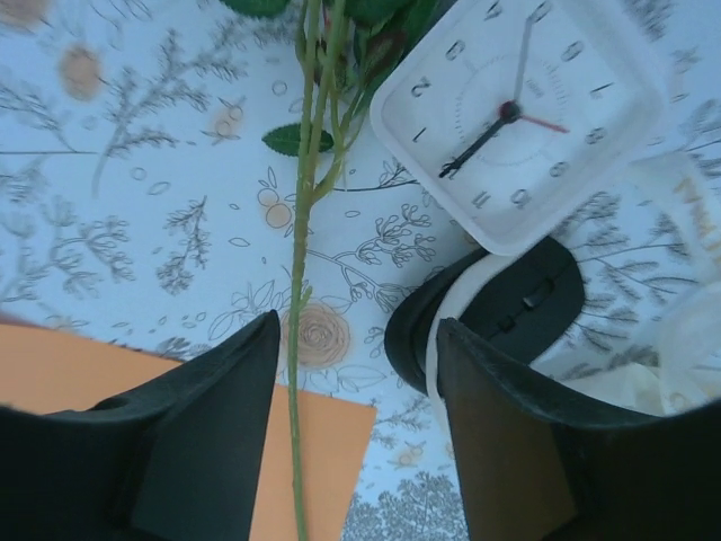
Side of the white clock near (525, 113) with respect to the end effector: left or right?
right
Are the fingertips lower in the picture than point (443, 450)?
no
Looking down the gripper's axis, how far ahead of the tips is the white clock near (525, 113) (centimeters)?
6.7
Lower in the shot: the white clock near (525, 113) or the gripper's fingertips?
the gripper's fingertips
